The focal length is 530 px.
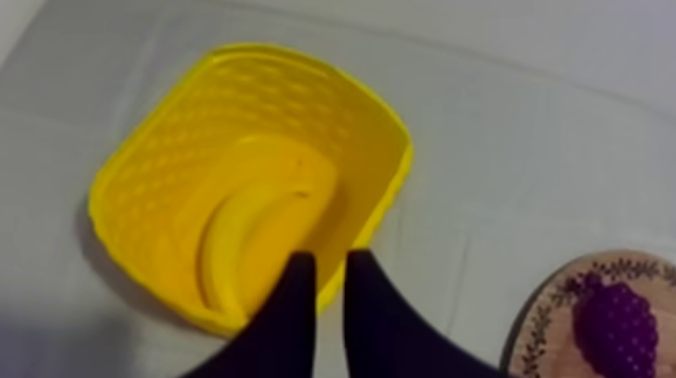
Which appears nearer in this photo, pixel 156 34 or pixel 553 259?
pixel 553 259

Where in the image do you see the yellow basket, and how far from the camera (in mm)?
(158, 163), 426 mm

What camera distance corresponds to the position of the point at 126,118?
525 millimetres

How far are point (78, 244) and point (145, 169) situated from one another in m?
0.117

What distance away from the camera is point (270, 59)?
45.1 centimetres

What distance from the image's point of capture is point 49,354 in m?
0.397

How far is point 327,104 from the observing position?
1.568ft

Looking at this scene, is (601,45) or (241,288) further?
(601,45)

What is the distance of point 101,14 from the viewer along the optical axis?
588 mm

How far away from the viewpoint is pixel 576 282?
0.499 meters

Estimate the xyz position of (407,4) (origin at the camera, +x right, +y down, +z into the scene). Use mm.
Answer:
(82, -217, 596)

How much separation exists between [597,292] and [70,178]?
541 millimetres

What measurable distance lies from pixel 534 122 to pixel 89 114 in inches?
20.19

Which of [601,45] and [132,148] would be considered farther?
[601,45]

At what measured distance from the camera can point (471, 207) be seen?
1.771 feet

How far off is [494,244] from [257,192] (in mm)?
243

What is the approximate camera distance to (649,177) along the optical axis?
60.3 cm

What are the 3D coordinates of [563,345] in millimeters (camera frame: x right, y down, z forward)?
(221, 154, 470)

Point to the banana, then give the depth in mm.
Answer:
(251, 228), 486 mm
